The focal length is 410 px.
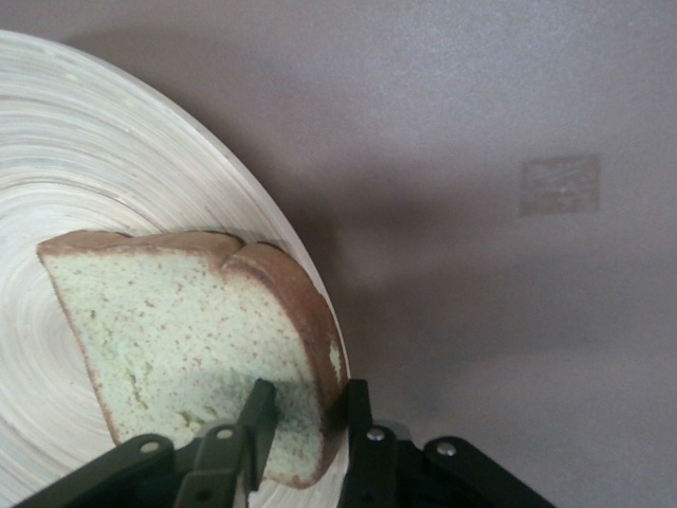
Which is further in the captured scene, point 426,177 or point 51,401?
point 51,401

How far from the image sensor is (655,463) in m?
0.189

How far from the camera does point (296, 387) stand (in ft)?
0.487

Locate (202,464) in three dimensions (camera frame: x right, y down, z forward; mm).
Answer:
(-36, 54, 105)

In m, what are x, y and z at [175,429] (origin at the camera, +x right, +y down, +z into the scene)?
(-0.079, 0.082, 0.192)

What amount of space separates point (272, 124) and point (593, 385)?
0.188m

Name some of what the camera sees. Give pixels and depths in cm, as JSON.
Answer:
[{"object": "wooden plate", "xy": [107, 159], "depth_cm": 17.5}, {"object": "bread", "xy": [180, 329], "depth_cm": 16.5}]

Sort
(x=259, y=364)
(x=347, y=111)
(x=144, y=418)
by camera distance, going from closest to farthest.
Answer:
(x=259, y=364), (x=347, y=111), (x=144, y=418)

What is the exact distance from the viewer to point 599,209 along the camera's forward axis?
0.539ft

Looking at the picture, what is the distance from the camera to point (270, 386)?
152mm

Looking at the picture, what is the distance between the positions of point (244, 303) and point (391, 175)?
8.3 cm

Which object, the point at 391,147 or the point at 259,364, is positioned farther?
the point at 391,147

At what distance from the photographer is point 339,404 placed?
15.3 centimetres

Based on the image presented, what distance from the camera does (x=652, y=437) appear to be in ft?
0.612

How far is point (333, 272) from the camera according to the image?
19.7 cm

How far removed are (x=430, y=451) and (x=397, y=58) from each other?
0.143 metres

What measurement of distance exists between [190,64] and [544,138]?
155mm

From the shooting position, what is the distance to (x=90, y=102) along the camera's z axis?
0.521ft
